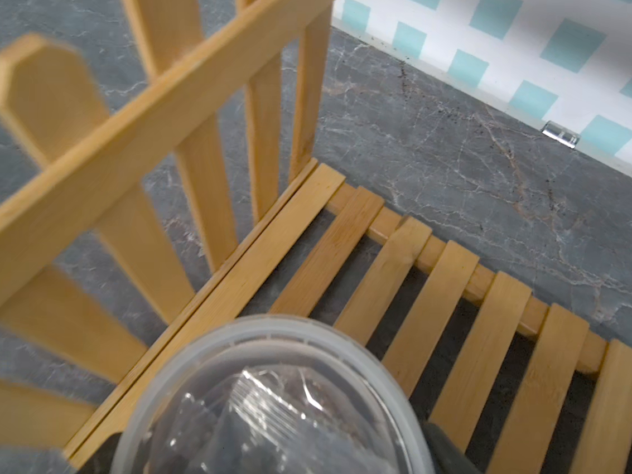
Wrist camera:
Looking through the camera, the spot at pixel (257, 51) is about 135 mm away.
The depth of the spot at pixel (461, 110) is 326 mm.
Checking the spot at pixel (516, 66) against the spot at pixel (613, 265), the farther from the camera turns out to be the spot at pixel (516, 66).
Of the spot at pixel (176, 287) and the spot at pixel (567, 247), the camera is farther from the spot at pixel (567, 247).
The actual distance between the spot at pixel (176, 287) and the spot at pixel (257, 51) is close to 108 mm.
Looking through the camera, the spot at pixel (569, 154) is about 316 mm away.
